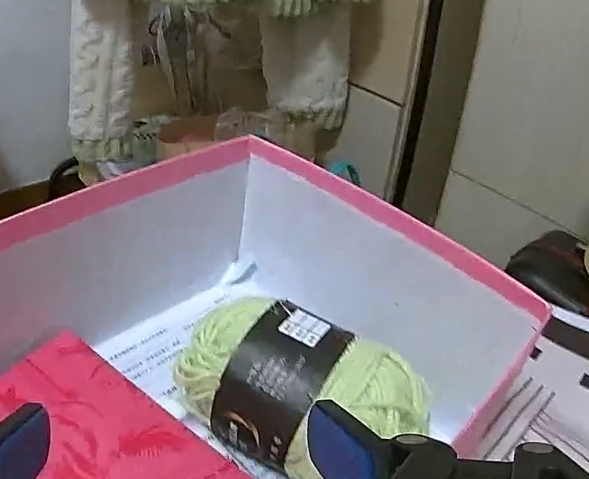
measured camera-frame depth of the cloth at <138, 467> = 24 cm.
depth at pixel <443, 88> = 106 cm.
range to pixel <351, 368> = 25 cm.
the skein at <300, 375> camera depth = 25 cm.
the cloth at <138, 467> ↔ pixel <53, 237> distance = 12 cm.
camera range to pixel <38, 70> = 138 cm.
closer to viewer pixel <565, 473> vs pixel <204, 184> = Pixel <565, 473>.
